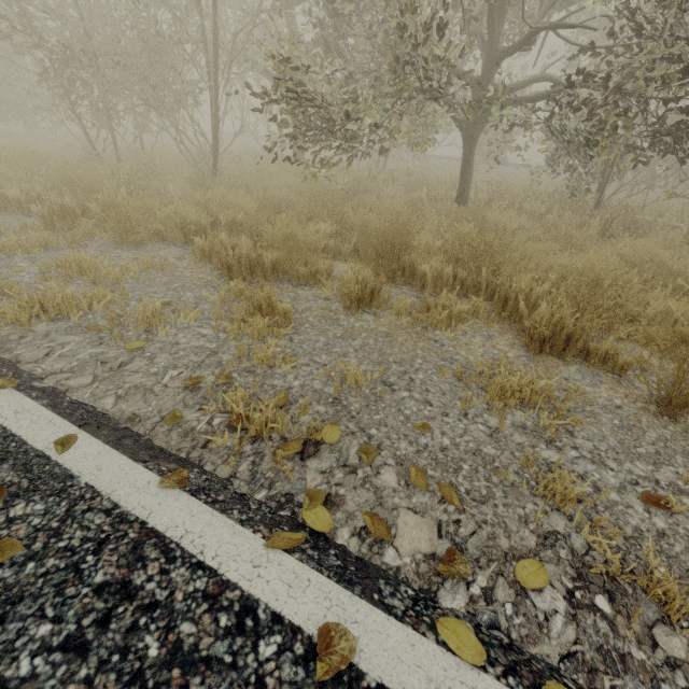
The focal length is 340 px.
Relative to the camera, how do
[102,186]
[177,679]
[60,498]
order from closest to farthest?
[177,679], [60,498], [102,186]

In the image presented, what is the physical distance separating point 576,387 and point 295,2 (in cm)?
1201

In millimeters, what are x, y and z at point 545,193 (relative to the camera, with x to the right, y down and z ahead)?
(5605, -4223, 9617)

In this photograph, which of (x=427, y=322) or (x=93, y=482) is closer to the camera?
(x=93, y=482)

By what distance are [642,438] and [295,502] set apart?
2.12 m

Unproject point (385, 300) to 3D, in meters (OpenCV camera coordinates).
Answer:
(0.42, -0.45, 3.52)

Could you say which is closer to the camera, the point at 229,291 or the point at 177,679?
the point at 177,679

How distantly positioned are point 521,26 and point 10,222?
11076 mm

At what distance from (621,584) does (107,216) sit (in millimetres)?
5380

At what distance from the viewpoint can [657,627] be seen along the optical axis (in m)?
1.24

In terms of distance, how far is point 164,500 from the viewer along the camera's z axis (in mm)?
1342

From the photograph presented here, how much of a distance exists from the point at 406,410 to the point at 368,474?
1.87ft

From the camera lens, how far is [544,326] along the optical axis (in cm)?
290

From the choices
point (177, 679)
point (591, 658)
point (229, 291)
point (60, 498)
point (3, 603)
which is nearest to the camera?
point (177, 679)

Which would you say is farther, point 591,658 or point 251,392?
point 251,392

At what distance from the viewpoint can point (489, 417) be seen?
2154 millimetres

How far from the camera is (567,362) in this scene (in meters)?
2.81

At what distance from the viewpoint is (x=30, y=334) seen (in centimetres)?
246

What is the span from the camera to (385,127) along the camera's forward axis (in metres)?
6.58

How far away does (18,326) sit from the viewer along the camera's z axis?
2547 mm

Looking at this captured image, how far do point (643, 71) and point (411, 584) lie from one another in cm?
663

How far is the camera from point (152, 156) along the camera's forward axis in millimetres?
10156

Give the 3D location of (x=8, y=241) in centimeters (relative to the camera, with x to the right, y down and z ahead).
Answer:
(-368, -113, 377)
